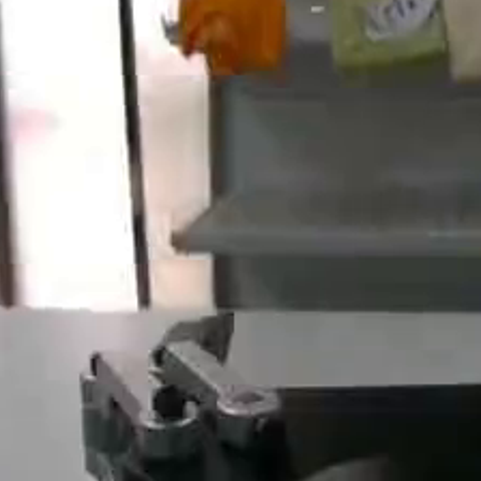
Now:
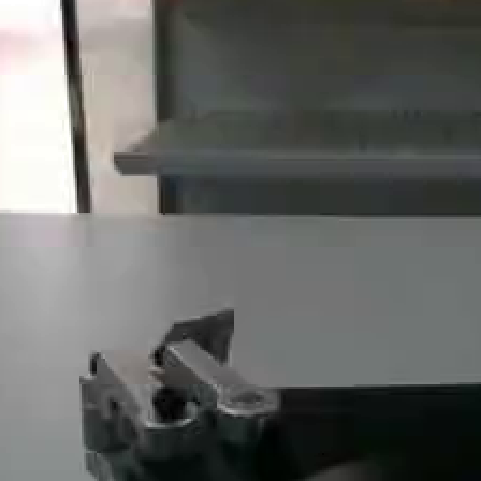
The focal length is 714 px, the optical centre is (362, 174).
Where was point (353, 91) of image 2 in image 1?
[402, 165]
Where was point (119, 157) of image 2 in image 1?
[175, 235]
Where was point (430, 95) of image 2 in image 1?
[479, 168]
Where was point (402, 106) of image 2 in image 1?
[451, 179]
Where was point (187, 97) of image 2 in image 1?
[241, 174]
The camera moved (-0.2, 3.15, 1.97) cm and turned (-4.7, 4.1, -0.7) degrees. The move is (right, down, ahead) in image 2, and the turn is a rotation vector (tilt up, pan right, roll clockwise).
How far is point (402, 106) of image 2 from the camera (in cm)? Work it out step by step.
Match in image 1: (451, 179)
Lens distortion: small
Without the rotation = (451, 179) rotated by (4.7, -4.1, 0.7) degrees = (400, 121)
Disparity in y = 121 - 106 = 15 px
Pixels from centre = 121 - 174 = -53 px
Depth = (focal length * move down - pixels from centre * move ahead) / disparity = (714 * 3.15 - (-53) * 1.97) / 15 = (2249.1 - (-104.41)) / 15 = 2353.51 / 15 = 156.9 cm
